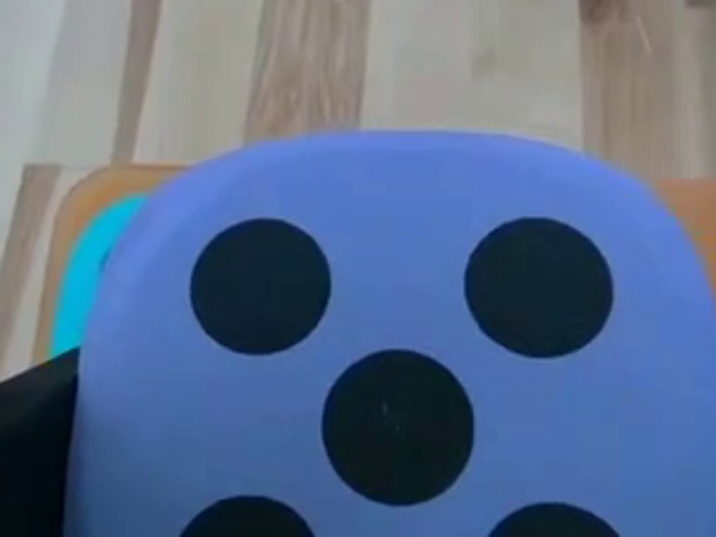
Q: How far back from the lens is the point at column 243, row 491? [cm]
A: 8.1
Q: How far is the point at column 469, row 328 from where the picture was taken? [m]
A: 0.085
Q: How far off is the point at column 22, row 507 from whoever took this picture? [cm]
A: 8.1
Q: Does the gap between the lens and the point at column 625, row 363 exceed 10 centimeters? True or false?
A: False
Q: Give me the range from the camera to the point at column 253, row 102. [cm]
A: 31.0
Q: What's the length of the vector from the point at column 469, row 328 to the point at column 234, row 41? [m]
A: 0.264
